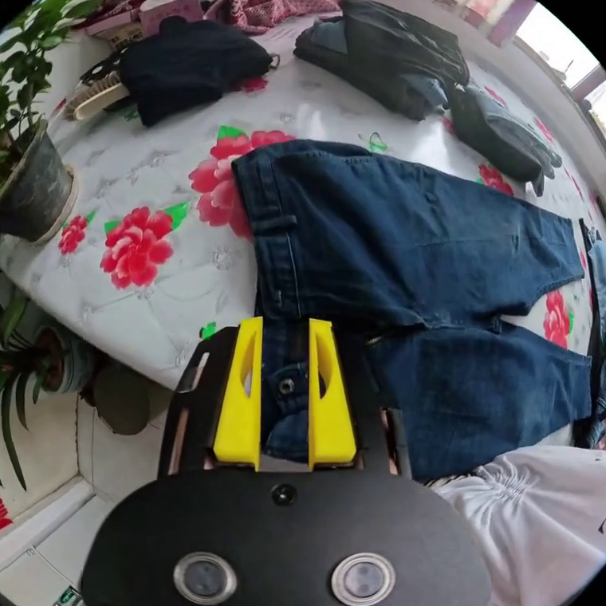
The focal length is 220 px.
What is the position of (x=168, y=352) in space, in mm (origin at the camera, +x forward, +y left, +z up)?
(225, 154, -55)

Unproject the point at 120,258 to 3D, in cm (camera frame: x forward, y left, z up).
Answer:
(23.4, 23.8, 6.3)

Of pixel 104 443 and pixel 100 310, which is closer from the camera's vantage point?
pixel 100 310

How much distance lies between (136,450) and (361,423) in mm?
1439

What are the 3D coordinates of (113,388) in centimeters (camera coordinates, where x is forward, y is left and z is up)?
(55.8, 64.7, -28.3)

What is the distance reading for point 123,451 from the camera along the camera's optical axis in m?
0.842

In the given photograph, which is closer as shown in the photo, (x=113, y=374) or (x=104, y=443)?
(x=113, y=374)

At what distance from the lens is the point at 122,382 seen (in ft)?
1.855

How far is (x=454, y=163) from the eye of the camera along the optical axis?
1.049 feet

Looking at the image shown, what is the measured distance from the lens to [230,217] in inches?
10.17

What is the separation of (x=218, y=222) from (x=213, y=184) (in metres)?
0.060

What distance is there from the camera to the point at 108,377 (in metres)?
0.561

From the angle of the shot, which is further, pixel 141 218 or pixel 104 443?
pixel 104 443

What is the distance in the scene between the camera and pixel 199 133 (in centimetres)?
27.0

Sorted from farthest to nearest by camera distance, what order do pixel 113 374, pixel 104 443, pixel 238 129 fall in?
pixel 104 443
pixel 113 374
pixel 238 129

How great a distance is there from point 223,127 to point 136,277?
0.259 metres

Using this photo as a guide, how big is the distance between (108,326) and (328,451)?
0.993ft

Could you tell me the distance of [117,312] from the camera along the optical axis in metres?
0.223

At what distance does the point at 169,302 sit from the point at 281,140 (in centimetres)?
27.1

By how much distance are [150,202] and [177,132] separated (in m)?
0.139

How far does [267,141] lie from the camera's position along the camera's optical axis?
0.277 m

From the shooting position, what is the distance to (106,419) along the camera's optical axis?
0.537 metres

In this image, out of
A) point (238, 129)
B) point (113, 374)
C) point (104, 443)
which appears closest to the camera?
point (238, 129)
